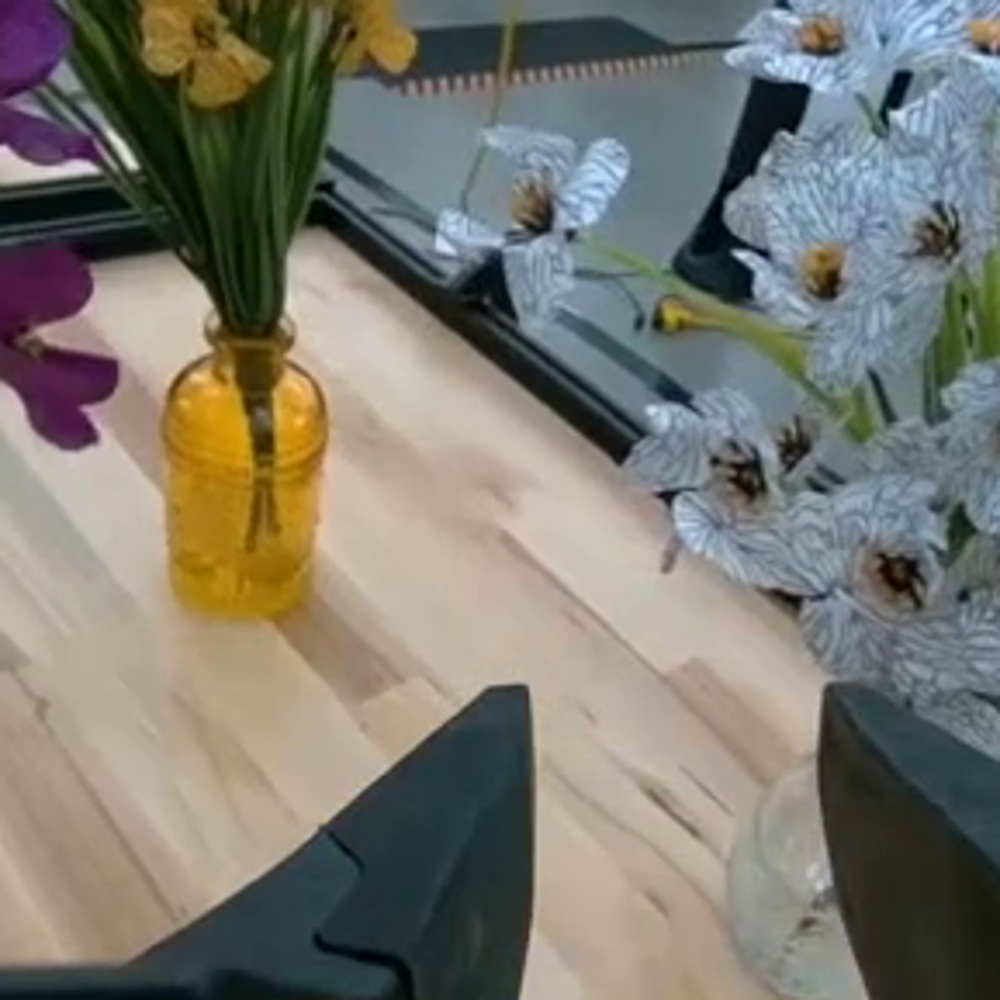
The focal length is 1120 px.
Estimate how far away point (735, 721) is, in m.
0.51
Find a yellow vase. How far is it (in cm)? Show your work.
Pixel: (247, 396)
Edges: (167, 468), (320, 468)
Span in the image = 320 - 167 = 153 px
Real span ≈ 6.2 cm
Depth = focal length × real span / span in the image = 1120 × 6.2 / 153 = 45.4 cm
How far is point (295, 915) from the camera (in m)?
0.06
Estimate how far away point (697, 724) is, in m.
0.50
